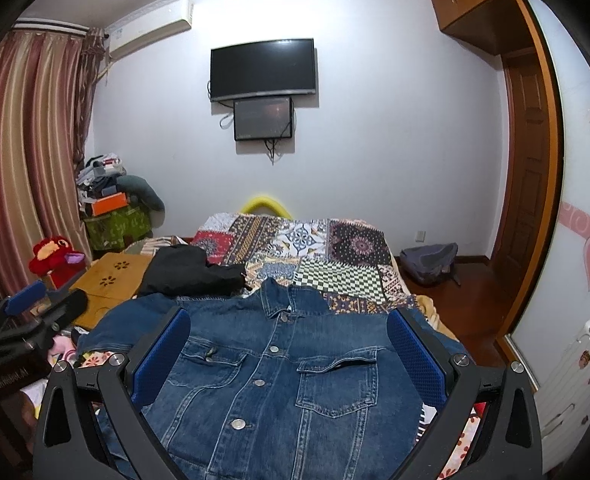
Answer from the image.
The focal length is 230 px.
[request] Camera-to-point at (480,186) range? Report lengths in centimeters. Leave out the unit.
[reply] 153
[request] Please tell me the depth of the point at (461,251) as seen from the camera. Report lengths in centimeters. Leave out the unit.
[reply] 178
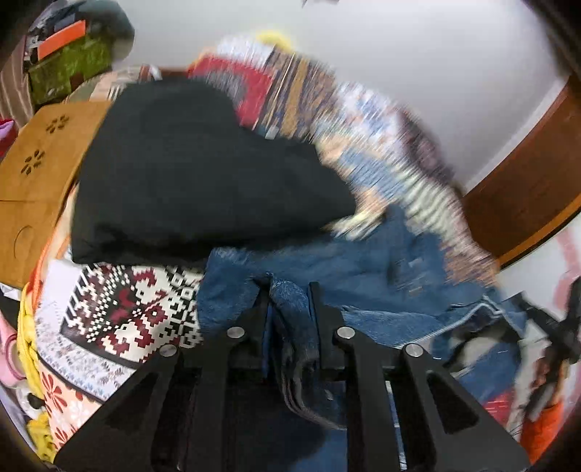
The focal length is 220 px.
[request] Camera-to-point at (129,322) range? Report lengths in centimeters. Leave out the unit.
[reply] 13
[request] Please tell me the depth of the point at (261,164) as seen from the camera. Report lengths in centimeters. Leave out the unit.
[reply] 16
